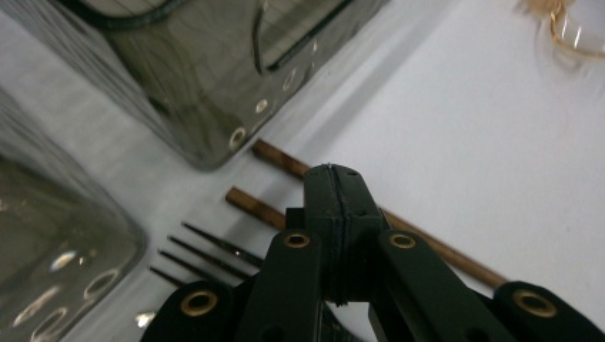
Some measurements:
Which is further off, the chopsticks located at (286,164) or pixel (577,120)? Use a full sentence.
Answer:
Of the chopsticks located at (286,164) and pixel (577,120), the one with the larger depth is pixel (577,120).
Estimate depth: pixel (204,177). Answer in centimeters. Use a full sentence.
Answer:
Along the camera's viewing axis, pixel (204,177) is 12.8 cm out.
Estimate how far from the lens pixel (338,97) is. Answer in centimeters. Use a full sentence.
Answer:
The camera is separated from pixel (338,97) by 14.8 cm.
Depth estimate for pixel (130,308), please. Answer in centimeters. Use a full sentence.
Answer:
Pixel (130,308) sits 10.9 cm from the camera.
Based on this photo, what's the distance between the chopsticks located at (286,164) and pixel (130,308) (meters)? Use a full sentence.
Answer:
The distance from the chopsticks located at (286,164) to pixel (130,308) is 0.078 m.
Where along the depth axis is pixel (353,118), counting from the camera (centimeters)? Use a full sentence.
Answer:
Pixel (353,118) is at a depth of 14.4 cm.
